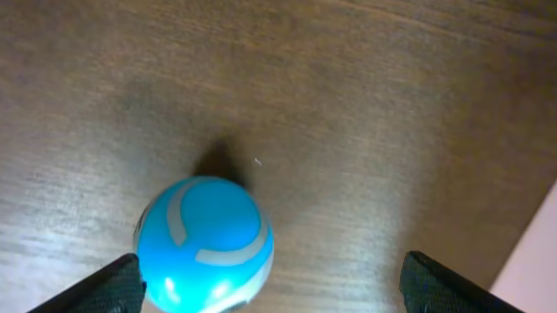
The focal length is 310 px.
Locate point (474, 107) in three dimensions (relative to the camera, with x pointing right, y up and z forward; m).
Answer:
(0.091, 0.023, 0.146)

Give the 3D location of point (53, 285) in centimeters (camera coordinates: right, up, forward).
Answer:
(-13.7, -7.9, 18.6)

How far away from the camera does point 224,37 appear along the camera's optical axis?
137 millimetres

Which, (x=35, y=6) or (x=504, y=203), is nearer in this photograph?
(x=35, y=6)

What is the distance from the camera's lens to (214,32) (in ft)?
0.45

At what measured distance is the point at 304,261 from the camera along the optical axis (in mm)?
177

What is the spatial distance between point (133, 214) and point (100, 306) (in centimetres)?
10.3

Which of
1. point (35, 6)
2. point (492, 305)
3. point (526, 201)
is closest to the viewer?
point (492, 305)

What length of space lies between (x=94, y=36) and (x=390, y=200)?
0.16 metres

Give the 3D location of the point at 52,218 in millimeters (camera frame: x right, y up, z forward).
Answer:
(-126, -34, 170)

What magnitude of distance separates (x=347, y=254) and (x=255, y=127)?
89 mm

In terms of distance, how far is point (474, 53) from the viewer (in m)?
0.14

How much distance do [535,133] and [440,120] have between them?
0.05 meters

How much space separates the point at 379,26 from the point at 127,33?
11.0cm

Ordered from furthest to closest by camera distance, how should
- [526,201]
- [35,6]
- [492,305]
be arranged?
[526,201] → [35,6] → [492,305]

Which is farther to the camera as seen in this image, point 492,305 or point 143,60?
point 143,60

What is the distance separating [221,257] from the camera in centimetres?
11.3

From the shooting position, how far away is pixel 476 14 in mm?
132

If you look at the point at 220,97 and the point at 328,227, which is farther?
the point at 328,227

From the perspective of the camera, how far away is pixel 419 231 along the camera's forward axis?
16.9cm

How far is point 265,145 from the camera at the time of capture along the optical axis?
6.06 inches

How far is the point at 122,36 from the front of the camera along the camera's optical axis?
0.14m

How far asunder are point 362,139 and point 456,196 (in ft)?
0.20
